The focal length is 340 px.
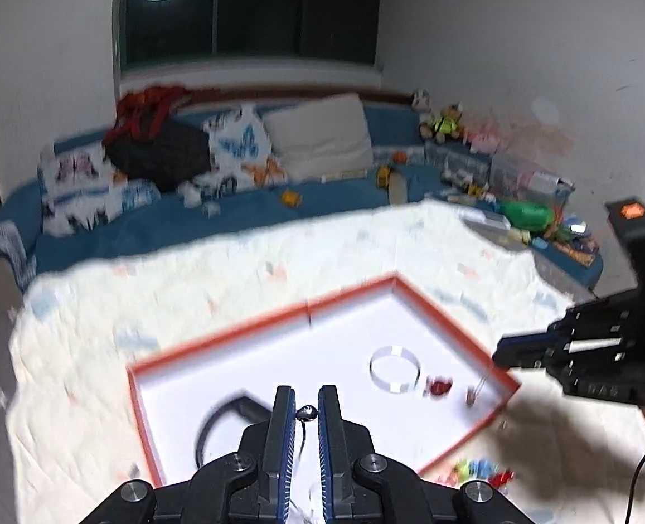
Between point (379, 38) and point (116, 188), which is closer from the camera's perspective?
point (116, 188)

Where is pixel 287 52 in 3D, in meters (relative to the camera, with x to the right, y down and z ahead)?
(-0.259, -1.738, 2.425)

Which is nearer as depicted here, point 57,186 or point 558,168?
point 57,186

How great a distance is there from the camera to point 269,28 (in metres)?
2.24

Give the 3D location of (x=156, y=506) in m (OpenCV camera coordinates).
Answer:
(-0.038, 0.054, 0.056)

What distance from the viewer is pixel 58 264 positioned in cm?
98.5

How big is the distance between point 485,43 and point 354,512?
2.53 meters

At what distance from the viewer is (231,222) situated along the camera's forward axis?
130.0 centimetres

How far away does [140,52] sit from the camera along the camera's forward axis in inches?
73.61

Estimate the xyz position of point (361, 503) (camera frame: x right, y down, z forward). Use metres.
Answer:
(0.010, 0.054, 0.063)

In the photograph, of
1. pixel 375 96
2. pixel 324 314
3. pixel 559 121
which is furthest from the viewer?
pixel 375 96

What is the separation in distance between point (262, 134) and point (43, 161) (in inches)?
45.67

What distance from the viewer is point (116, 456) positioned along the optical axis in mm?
209

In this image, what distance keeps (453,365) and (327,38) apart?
2.96 meters

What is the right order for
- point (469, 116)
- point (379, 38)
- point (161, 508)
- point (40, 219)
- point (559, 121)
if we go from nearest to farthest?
point (161, 508) → point (40, 219) → point (559, 121) → point (469, 116) → point (379, 38)

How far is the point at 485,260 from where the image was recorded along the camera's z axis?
0.52 meters

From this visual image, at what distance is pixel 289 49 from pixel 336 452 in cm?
297.2

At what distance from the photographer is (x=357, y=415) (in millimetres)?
269

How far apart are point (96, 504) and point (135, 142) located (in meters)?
1.55

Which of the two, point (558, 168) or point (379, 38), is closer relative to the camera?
point (558, 168)

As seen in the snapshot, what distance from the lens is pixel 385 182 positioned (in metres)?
1.78

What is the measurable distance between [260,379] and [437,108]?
2535 mm

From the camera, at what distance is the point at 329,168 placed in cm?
185.7
